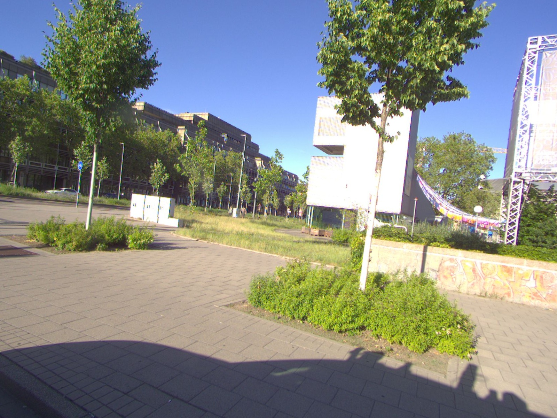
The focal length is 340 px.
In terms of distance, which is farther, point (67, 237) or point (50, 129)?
point (50, 129)

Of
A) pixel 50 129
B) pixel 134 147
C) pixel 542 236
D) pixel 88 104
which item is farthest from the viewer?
pixel 134 147

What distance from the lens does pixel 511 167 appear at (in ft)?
48.0

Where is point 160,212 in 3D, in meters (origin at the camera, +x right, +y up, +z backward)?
(-6.57, -0.20, -18.99)

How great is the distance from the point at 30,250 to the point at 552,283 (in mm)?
10900

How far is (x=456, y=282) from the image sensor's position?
7.95m

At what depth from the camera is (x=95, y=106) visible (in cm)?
856

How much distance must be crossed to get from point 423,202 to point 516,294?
132ft

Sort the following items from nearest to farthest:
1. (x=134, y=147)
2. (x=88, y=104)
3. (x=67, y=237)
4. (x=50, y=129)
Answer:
(x=67, y=237) < (x=88, y=104) < (x=50, y=129) < (x=134, y=147)

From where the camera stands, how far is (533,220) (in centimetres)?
1414

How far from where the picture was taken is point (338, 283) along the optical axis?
235 inches

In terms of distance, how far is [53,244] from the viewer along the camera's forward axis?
25.9ft

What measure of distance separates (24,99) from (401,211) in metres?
52.9

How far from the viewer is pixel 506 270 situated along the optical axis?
24.7ft

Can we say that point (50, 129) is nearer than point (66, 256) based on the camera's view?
No

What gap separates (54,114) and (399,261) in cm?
5959

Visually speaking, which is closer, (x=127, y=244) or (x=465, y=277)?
(x=465, y=277)

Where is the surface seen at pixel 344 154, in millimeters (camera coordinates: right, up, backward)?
(6556, 5199, -34429)

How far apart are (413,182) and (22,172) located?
64801 mm

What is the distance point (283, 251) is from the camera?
10728 mm

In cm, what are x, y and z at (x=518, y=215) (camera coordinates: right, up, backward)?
(1018, -27, -1472)

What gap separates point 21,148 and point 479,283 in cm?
4499

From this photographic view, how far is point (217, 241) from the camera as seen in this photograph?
464 inches
